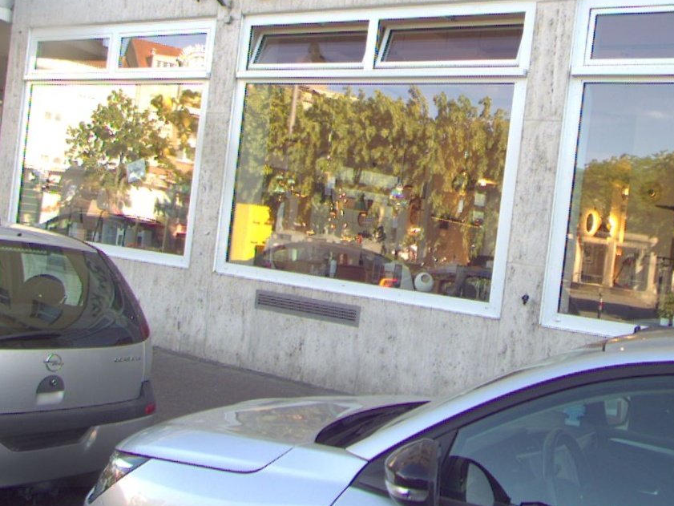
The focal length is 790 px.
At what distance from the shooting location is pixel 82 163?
37.0 ft

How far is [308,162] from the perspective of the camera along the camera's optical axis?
66.1ft

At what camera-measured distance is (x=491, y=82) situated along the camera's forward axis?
6.71m

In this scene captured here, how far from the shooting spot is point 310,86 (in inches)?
312

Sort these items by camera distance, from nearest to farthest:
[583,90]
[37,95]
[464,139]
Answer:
[583,90] < [37,95] < [464,139]

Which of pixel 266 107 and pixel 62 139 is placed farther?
pixel 62 139

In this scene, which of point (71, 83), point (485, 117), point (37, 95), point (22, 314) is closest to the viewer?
point (22, 314)

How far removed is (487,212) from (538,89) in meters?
21.0

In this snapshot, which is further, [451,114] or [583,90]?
[451,114]

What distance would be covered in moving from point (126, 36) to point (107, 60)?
35cm

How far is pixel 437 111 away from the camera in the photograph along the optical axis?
1472 centimetres

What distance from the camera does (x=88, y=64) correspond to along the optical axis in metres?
11.2

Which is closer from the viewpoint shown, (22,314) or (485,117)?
(22,314)

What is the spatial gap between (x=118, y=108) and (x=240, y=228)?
13.5ft

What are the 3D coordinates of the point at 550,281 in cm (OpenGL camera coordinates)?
(175, -22, -630)

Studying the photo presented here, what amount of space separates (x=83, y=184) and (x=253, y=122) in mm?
3043

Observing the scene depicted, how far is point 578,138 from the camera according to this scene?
619cm

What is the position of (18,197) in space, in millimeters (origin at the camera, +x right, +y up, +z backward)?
(-4012, 674, -10435)

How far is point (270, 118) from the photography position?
8781mm

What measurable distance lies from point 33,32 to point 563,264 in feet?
24.8

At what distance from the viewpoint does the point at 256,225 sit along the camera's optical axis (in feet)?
28.7

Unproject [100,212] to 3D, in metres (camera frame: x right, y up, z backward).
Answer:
(-2.86, 0.47, -9.93)

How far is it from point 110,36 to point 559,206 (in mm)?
5905
